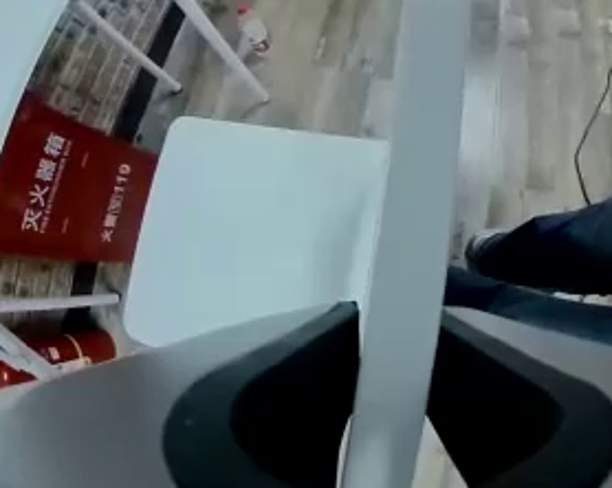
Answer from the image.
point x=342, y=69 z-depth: 93.0 cm.
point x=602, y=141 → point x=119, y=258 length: 147.9 cm.
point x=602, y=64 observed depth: 69.8 cm.
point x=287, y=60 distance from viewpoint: 97.7 cm.
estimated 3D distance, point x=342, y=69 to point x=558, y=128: 69.7 cm.
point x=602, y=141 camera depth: 71.3 cm.
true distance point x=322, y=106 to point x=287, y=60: 21.7 cm.
